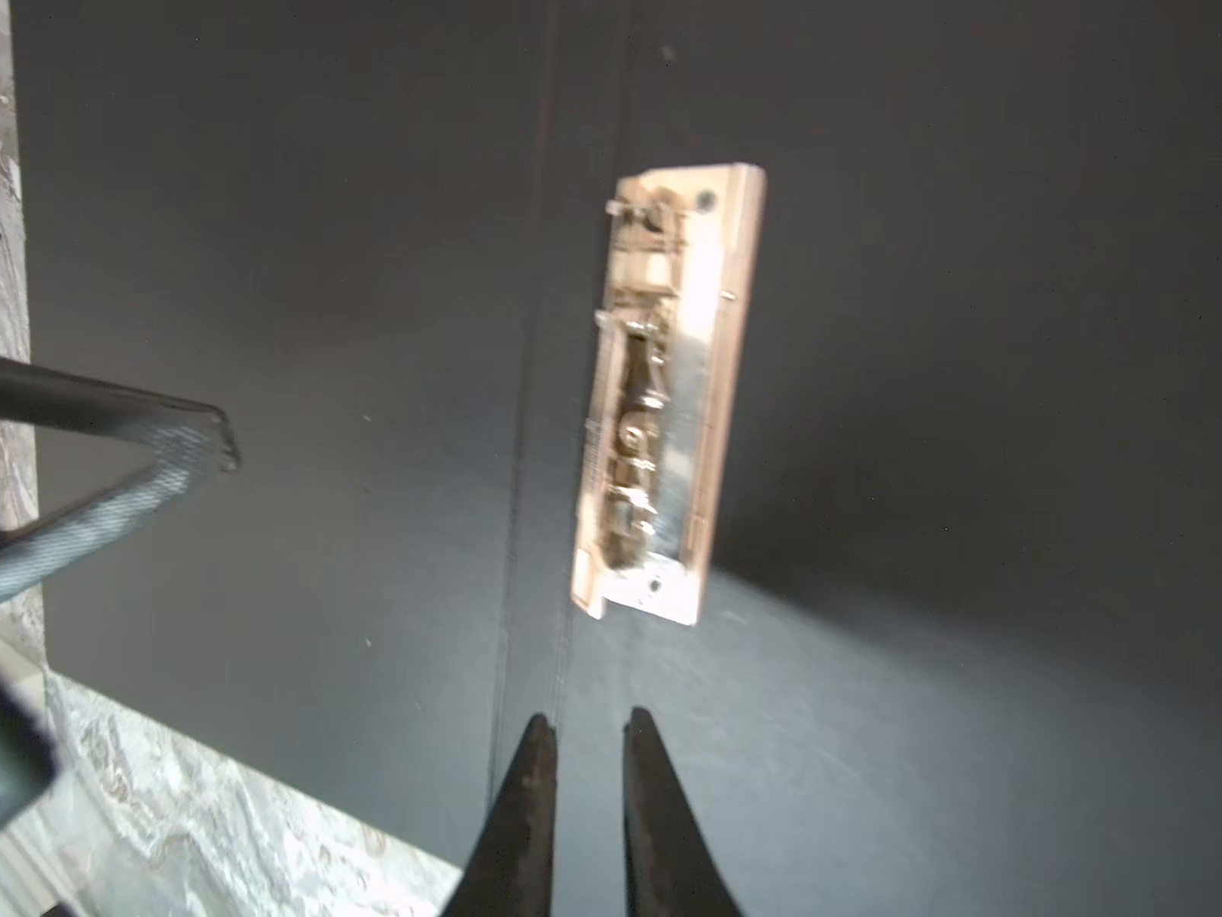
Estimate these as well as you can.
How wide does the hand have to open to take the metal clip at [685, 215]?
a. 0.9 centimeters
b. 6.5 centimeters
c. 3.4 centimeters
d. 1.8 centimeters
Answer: c. 3.4 centimeters
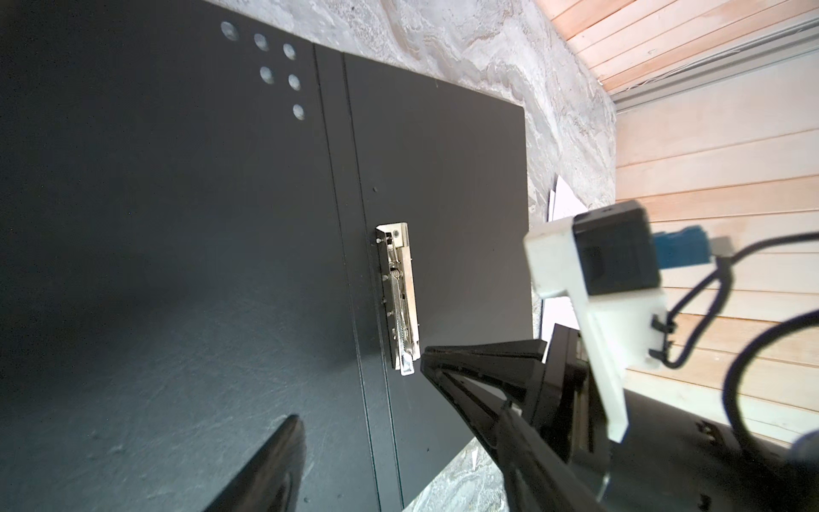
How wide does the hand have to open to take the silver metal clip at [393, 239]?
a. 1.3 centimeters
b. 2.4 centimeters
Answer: b. 2.4 centimeters
